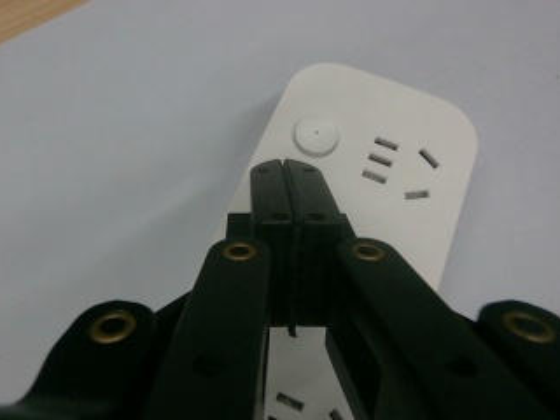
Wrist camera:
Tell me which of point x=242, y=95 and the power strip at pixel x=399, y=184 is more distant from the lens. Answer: Point x=242, y=95.
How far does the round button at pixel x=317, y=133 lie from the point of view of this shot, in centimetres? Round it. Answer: 13 centimetres.
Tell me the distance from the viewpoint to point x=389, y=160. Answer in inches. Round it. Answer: 5 inches.
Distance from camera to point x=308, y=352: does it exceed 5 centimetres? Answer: Yes.
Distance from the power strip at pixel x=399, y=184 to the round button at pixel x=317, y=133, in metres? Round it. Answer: 0.03 metres.
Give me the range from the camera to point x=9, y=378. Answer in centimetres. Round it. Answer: 13 centimetres.
